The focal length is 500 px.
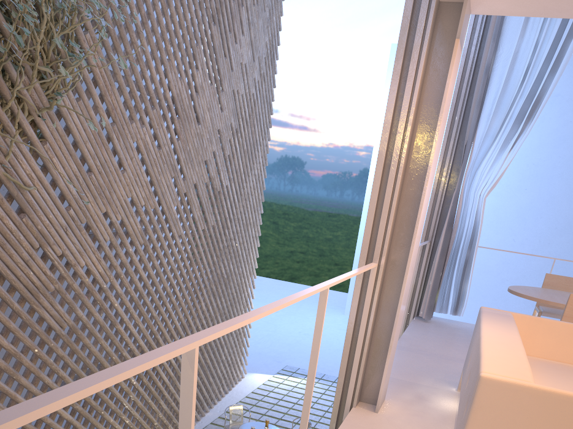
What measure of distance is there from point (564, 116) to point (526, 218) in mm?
1480

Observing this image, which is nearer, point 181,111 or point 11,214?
point 11,214

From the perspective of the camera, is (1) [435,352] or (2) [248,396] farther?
(2) [248,396]

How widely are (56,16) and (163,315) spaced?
1746 mm

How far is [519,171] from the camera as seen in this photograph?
29.5 ft

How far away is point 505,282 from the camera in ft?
29.4

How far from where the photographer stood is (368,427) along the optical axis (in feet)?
4.87

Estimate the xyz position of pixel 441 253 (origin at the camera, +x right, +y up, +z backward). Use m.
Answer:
(0.95, -0.23, -3.24)

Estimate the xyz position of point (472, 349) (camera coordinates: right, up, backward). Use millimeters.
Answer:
(629, -427, -1669)

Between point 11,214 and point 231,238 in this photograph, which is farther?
point 231,238

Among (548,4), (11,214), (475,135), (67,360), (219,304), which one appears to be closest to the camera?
(548,4)

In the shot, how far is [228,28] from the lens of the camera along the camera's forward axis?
4325 millimetres

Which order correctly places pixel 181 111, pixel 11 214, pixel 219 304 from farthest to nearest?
pixel 219 304
pixel 181 111
pixel 11 214

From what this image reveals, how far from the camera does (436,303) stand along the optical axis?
131 inches

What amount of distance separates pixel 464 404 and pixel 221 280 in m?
3.53

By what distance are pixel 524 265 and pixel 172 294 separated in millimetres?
7134

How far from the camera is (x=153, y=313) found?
3393 millimetres

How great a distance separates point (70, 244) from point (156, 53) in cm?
126

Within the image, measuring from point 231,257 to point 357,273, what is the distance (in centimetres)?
361

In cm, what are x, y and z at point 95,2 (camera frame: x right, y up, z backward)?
(-78, 80, -255)

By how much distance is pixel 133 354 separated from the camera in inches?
132

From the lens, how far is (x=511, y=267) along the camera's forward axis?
894 cm

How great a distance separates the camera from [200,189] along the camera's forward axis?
407cm
